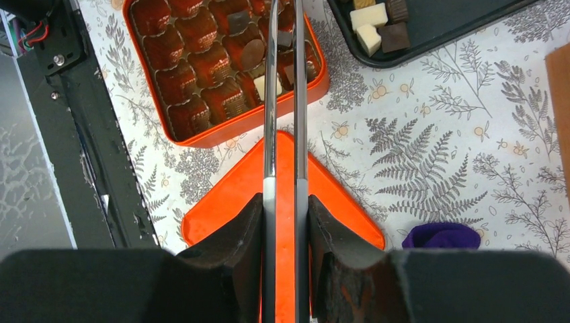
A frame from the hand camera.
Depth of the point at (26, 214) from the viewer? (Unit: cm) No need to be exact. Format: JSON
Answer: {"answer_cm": 42}
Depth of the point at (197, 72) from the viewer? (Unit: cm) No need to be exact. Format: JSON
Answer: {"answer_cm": 32}
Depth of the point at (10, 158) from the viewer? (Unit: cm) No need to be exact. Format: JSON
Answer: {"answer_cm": 42}
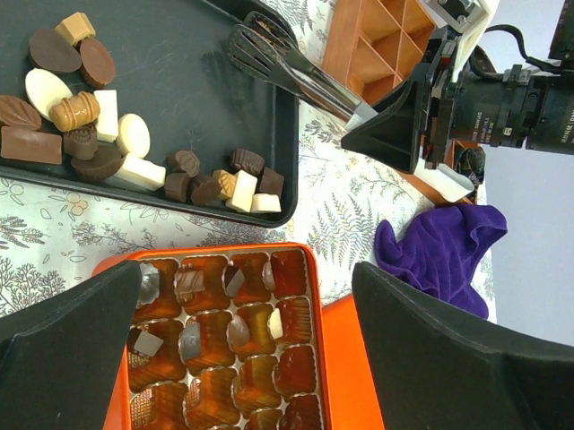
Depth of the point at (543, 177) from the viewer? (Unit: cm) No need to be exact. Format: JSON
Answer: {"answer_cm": 82}
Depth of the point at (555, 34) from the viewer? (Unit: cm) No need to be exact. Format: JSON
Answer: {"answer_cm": 30}
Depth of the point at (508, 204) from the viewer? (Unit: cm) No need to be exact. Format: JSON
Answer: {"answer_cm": 85}
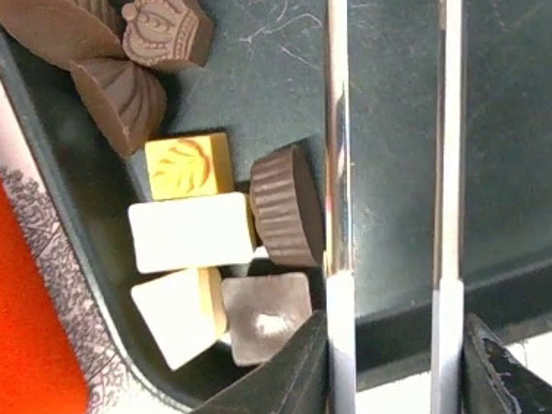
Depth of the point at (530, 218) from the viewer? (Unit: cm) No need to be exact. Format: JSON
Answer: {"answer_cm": 19}
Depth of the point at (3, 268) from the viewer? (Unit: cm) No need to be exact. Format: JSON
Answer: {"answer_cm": 22}
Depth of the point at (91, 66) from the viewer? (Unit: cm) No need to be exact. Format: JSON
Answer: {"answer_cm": 19}
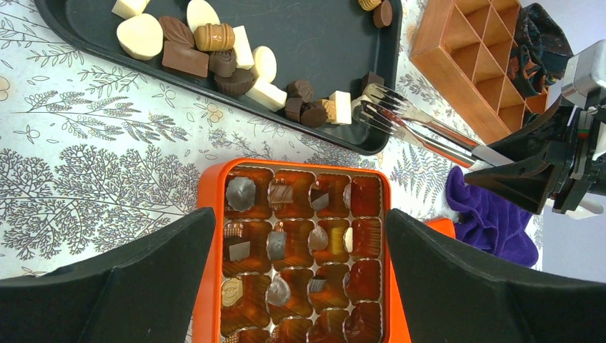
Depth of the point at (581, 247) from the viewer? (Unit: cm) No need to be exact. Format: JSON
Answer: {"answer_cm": 68}
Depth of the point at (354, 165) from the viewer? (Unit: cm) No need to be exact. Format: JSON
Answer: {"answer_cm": 37}
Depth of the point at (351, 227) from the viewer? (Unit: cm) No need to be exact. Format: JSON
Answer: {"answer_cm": 33}
